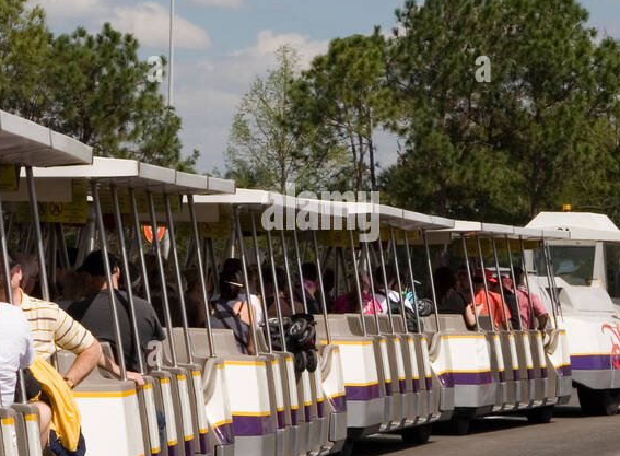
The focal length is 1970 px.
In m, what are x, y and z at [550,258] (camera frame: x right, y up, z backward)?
(3.32, -0.42, -27.20)

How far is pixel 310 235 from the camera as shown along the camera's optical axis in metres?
20.4

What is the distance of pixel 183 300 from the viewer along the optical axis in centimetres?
1394

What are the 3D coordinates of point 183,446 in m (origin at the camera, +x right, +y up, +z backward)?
(-0.82, -1.42, -12.77)

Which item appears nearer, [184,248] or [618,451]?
[618,451]

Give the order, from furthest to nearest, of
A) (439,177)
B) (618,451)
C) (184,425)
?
(439,177), (618,451), (184,425)

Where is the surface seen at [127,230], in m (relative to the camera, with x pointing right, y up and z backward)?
(-1.82, -0.02, -19.64)

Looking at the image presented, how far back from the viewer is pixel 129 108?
39.1 meters

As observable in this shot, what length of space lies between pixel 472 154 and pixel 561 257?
74.5ft

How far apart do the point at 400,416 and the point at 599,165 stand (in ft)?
107

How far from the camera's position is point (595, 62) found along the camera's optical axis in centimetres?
5227

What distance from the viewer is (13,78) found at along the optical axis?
123 ft

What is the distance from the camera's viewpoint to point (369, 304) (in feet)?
74.6

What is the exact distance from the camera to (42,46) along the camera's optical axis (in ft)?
124

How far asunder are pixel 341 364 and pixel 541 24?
1381 inches

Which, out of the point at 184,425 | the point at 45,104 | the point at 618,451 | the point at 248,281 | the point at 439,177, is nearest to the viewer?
the point at 184,425

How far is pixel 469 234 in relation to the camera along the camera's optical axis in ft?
78.9

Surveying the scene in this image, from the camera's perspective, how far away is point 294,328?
1646 cm

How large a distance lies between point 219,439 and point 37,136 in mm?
4740

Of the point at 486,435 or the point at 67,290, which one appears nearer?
the point at 67,290

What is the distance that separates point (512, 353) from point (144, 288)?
9.84m

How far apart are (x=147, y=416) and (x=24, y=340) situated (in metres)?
1.99

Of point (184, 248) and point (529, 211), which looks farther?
point (529, 211)
